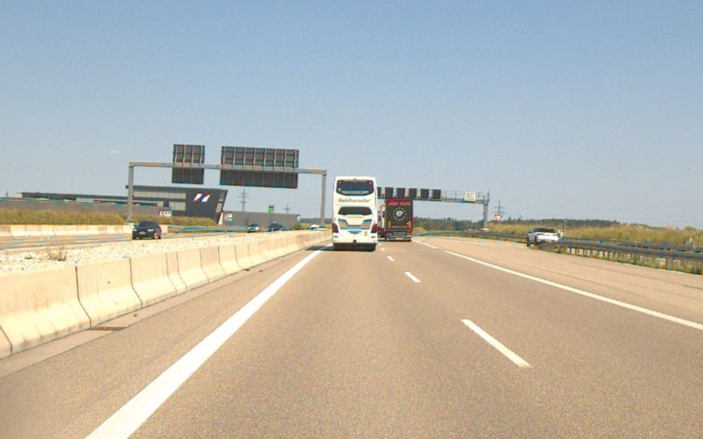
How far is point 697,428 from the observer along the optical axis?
8469mm

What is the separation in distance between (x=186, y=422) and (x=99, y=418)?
776 mm

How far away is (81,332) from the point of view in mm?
15192

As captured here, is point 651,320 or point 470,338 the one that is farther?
point 651,320

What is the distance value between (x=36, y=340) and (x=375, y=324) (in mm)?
5502

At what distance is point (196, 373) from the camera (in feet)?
36.8

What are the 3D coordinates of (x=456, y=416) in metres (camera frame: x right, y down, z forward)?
(0.83, 1.49, 8.78)

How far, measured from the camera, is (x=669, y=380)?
435 inches

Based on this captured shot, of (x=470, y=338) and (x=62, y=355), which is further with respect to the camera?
(x=470, y=338)

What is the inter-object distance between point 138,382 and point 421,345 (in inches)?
178

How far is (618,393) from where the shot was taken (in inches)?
400

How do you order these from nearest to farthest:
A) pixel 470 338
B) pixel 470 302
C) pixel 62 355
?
1. pixel 62 355
2. pixel 470 338
3. pixel 470 302

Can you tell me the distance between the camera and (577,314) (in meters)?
19.1

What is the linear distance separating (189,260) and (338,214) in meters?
35.1

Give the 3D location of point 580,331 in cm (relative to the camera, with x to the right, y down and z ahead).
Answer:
(333, 155, 1615)

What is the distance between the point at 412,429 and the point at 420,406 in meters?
1.12

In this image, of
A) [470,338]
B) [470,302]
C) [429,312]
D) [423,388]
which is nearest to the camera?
[423,388]

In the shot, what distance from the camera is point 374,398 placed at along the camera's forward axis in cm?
975

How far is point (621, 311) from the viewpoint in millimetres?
19908

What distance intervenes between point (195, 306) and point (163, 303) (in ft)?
3.82

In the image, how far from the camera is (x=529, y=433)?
8143 millimetres

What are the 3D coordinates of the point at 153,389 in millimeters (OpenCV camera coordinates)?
(-1792, 1468, 10129)

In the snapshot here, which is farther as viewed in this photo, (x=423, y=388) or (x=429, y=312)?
(x=429, y=312)
